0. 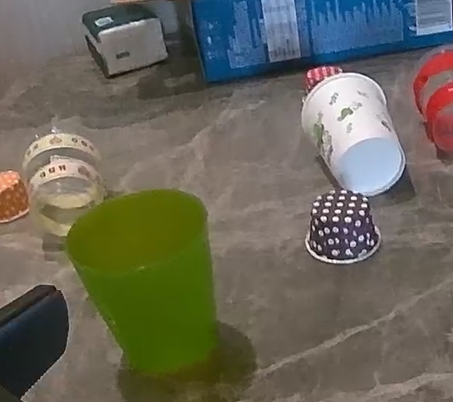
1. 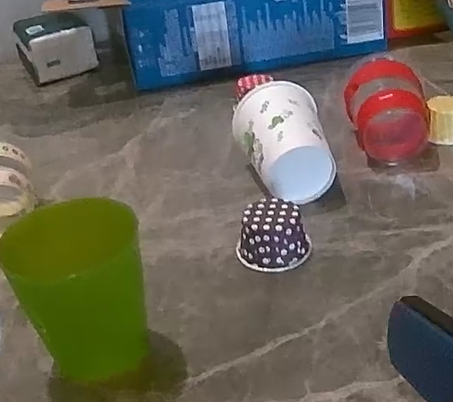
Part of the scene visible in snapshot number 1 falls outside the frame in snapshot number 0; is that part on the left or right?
right
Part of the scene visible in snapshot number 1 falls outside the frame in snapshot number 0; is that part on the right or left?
right
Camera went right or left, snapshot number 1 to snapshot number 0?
left
